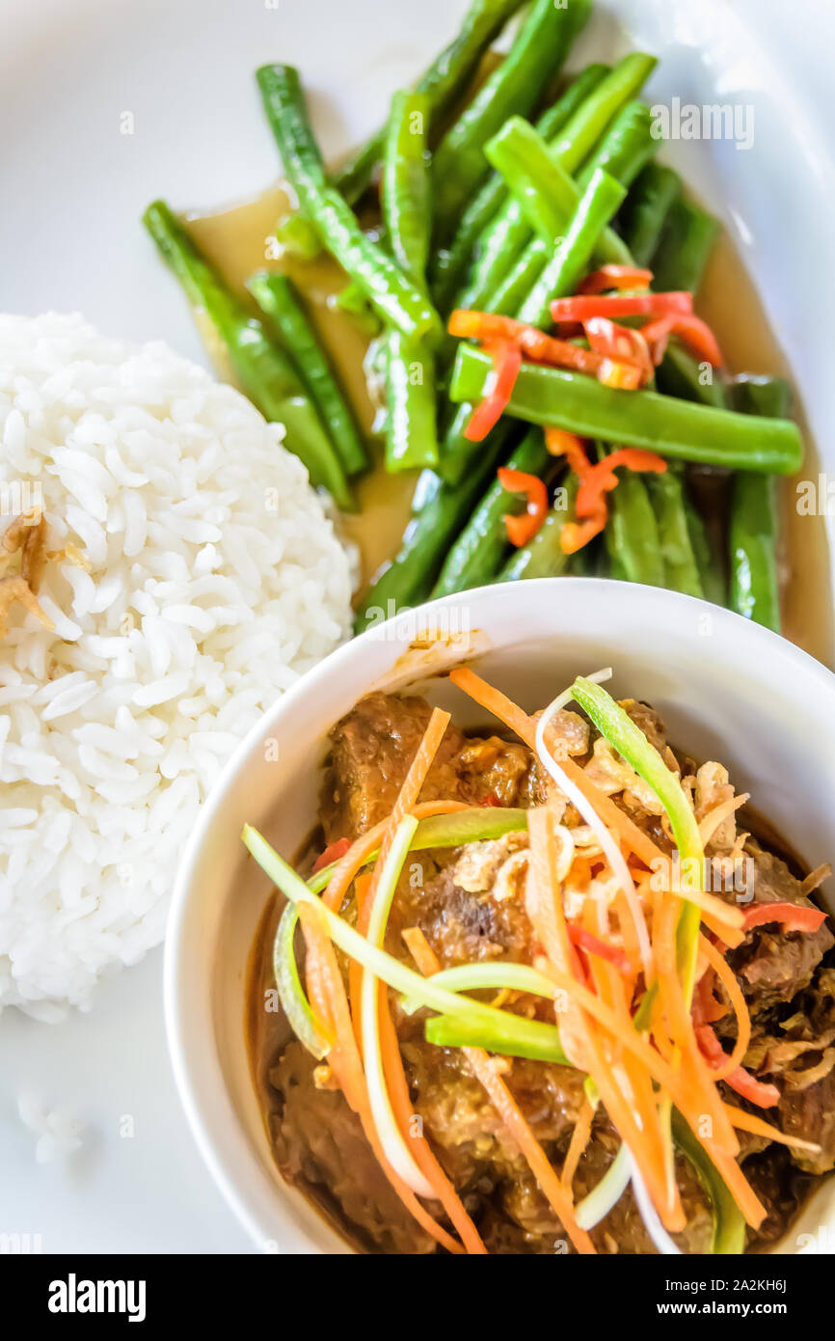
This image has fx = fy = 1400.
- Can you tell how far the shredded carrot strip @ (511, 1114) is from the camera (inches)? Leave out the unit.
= 6.9
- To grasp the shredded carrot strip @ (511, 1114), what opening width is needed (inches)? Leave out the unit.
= 0.1
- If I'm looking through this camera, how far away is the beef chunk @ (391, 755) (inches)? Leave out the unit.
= 7.8
